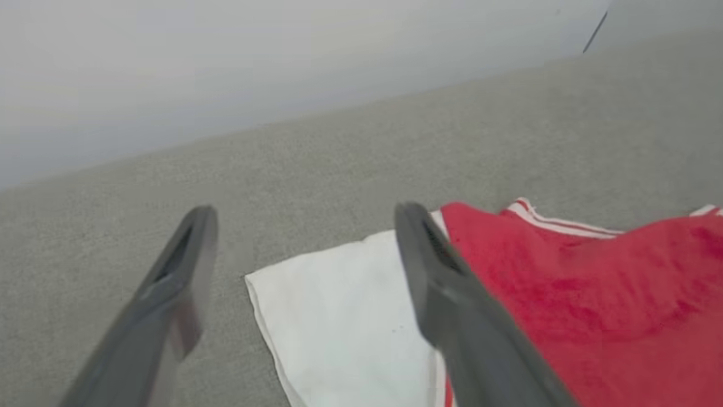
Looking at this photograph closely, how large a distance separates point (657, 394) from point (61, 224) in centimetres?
39.0

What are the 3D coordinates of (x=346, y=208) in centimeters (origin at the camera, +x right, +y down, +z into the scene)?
(-1.2, 0.3, 33.1)

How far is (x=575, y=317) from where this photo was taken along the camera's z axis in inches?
11.76

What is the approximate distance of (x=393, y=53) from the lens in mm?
533

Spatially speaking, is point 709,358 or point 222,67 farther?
point 222,67

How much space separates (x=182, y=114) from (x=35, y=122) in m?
0.145

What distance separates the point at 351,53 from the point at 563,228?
29.7 cm

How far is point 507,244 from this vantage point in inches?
12.43

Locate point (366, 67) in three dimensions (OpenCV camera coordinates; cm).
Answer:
(0.5, -16.5, 53.2)

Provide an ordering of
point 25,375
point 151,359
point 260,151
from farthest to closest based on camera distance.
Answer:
point 260,151 → point 25,375 → point 151,359

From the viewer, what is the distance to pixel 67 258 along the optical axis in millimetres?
286

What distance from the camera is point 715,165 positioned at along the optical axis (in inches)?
16.49

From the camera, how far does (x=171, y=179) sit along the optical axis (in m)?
0.334

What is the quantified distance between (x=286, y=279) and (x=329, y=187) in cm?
8.7

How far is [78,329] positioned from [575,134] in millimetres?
422

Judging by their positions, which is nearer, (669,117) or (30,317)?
(30,317)

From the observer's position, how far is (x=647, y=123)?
0.448m

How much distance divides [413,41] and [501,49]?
0.489 ft

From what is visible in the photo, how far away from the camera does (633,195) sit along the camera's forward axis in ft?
1.234

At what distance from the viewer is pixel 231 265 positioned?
0.965ft

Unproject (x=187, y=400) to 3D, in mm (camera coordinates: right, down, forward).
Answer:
(-95, 107, 244)

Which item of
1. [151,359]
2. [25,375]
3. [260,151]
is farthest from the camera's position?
[260,151]
